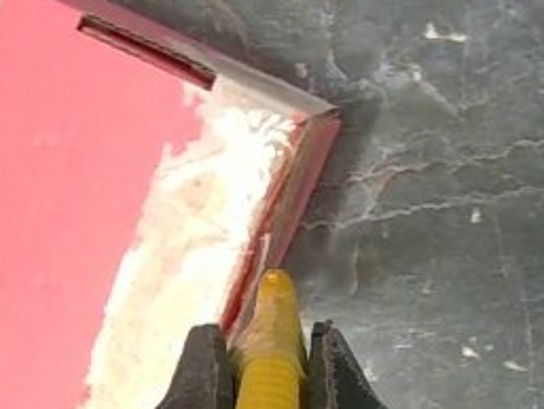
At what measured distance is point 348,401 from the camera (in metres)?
0.106

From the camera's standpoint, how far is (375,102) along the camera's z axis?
194 mm

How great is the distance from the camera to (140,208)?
0.613 feet

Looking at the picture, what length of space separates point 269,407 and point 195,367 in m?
0.023

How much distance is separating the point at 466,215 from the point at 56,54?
0.100m

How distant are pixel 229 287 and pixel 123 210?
0.030m

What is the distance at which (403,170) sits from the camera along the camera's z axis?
194 millimetres

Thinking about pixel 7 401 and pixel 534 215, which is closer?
pixel 534 215

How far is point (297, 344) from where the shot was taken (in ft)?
0.432

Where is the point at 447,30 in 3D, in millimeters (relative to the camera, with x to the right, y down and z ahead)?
(39, -39, 187)

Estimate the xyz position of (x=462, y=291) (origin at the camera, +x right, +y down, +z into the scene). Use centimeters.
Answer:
(4.5, 2.1, 19.4)

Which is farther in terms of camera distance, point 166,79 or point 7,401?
point 7,401

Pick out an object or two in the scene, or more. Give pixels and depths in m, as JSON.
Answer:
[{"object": "yellow utility knife", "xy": [269, 376], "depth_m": 0.113}]

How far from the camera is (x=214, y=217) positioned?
0.182m

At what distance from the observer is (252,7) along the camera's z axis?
0.656ft

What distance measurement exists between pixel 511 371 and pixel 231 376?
0.321ft

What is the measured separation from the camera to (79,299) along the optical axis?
0.642 ft
